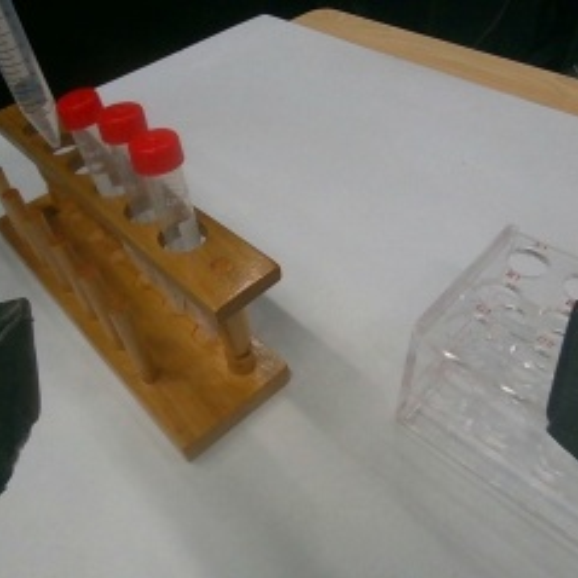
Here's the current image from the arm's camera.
**Question:** Does the red cap at pixel (155, 148) have to move farther from or closer to the camera to get to the wooden rack at pixel (155, 301)?
A) farther
B) closer
**Answer:** A)

**Question:** On screen, must the wooden rack at pixel (155, 301) move down or up to reach the red cap at pixel (155, 148)?
A) up
B) down
**Answer:** A)

**Question:** Is the red cap at pixel (155, 148) over 3.3 cm wide?
A) Yes
B) No
**Answer:** B)

**Question:** Move the wooden rack at pixel (155, 301), not the camera: which way, horizontally, gets it centred in the image?
A) left
B) right
**Answer:** B)

**Question:** To sit in the horizontal centre of the image, should the red cap at pixel (155, 148) move right or left?
A) left
B) right
**Answer:** B)

